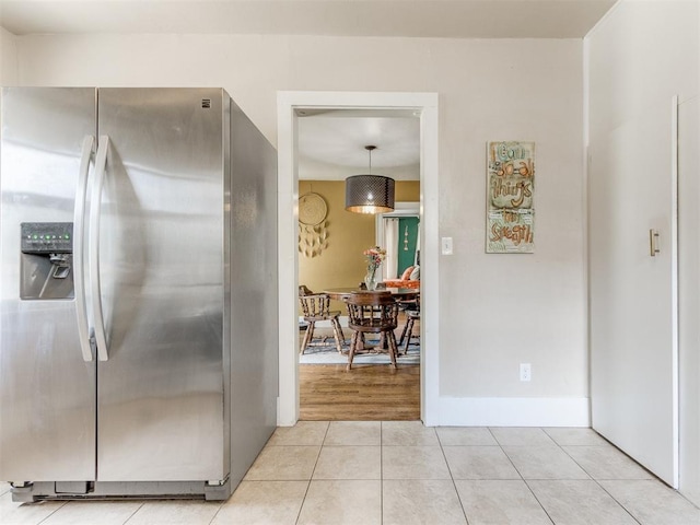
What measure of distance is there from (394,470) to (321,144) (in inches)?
142

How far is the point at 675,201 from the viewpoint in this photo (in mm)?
1530

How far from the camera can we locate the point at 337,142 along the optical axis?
410 centimetres

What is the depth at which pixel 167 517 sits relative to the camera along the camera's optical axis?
4.54ft

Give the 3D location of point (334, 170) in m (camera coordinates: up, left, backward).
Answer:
(1.46, 0.25, -5.29)

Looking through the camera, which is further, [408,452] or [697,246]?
[408,452]

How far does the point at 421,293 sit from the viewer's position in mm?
2215

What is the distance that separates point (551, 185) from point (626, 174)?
1.36 ft

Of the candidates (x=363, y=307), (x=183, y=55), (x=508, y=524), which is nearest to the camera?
(x=508, y=524)

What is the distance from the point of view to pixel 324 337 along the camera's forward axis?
490 centimetres

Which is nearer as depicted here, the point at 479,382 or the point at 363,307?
the point at 479,382

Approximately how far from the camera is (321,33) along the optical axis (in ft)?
7.06

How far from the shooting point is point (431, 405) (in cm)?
217

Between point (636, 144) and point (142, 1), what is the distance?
2812mm

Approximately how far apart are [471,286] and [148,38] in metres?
2.67

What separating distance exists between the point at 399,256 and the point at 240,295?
5178 millimetres

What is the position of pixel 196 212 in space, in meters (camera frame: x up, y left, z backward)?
(0.21, 0.65, -1.42)

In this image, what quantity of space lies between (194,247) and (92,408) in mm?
804

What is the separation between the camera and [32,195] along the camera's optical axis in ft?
4.59

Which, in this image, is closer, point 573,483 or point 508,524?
point 508,524

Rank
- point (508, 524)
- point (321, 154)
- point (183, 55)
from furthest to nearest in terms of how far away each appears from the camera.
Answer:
point (321, 154)
point (183, 55)
point (508, 524)

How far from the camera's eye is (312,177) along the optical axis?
5.70m

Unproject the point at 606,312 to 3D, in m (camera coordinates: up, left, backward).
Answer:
(-0.30, -1.53, -1.99)
